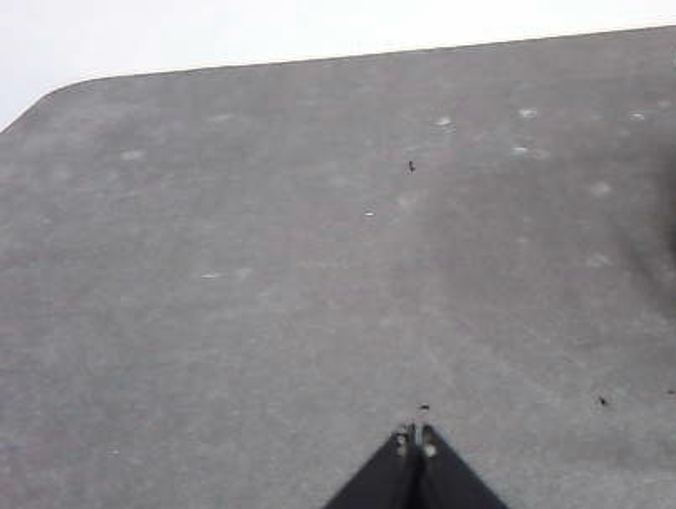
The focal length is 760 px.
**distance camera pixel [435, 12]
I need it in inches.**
29.4 inches

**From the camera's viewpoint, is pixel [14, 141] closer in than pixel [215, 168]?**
no

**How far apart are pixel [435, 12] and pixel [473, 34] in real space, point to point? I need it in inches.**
1.7 inches

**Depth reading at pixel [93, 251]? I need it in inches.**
18.5 inches

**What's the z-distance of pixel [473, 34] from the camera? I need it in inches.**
29.8 inches

